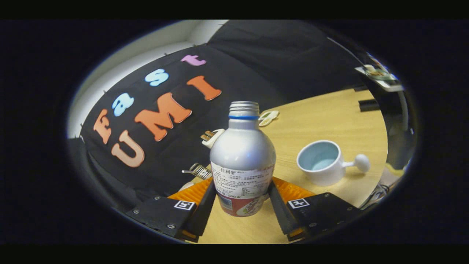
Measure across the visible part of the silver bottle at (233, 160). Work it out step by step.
Real size ≈ 5.7 cm
Edges: (210, 164), (275, 153)
Apparent size = √((275 − 210)² + (164 − 153)²) = 66 px
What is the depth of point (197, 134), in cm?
67.2
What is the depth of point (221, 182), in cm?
10.1
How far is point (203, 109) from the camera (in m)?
0.667
